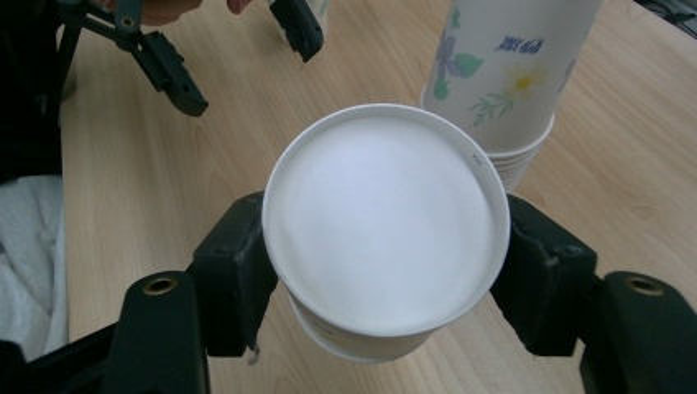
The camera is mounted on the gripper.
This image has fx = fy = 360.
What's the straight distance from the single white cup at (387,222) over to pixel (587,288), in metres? About 0.042 metres, straight-line.
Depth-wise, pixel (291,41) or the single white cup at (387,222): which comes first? The single white cup at (387,222), it seems.
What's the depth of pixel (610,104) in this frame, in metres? 0.315 metres.
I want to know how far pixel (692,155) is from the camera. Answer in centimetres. The depth is 28.4 centimetres.
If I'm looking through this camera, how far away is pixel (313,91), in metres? 0.350 metres.
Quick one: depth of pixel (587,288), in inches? The depth is 2.7 inches.
